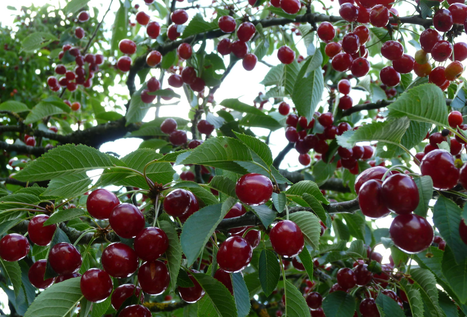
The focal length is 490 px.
- depth reading for the spot at <162, 175> (millimetres): 312
- range to the green leaf @ <64, 163> (millimetres): 277
- distance camera to the ripe cherry @ <411, 233> (millimetres): 249
- the spot at <412, 217> observed depth (millimetres): 252
- the spot at <437, 165> depth value (millimetres): 255
